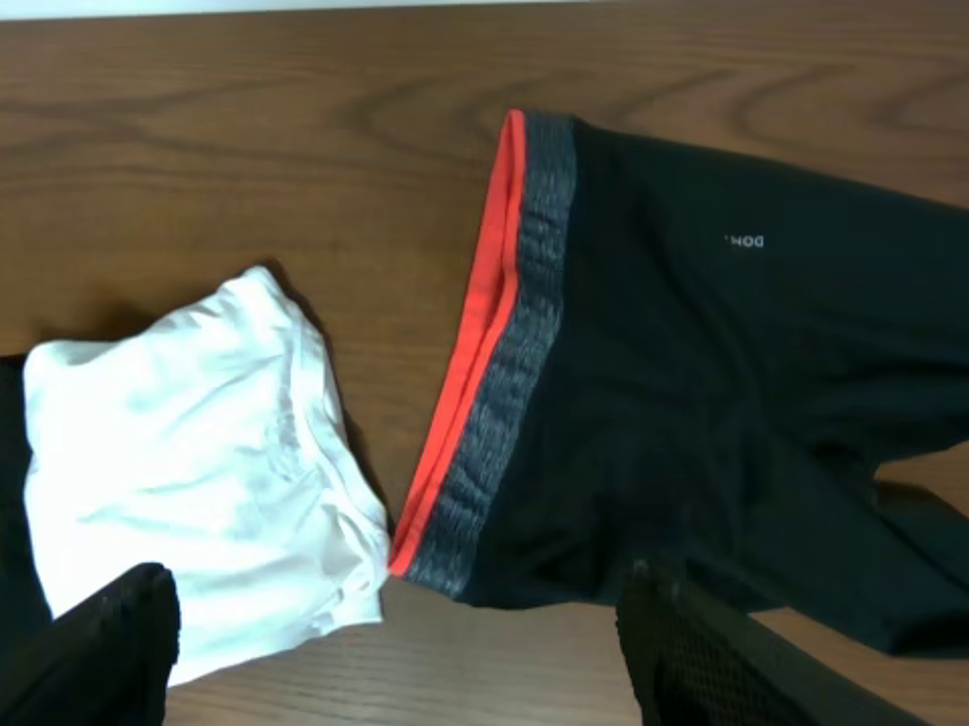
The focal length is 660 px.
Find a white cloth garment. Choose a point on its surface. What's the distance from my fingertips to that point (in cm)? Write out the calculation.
Where the fingertips would meet: at (393, 595), depth ≈ 9.5 cm
White cloth garment: at (196, 476), depth ≈ 39.1 cm
Ahead = object depth - fingertip depth = 39.1 - 9.5 = 29.6 cm
Right of the fingertips ≈ -12.1 cm
Down from the fingertips ≈ 3.4 cm
Distance = √(ahead² + right² + down²) = √(29.6² + (-12.1)² + 3.4²) = 32.2 cm
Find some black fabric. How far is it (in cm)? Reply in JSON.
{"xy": [796, 343], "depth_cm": 45.0}
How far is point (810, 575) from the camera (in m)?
0.416
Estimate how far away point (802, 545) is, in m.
0.420
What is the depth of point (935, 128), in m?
0.479
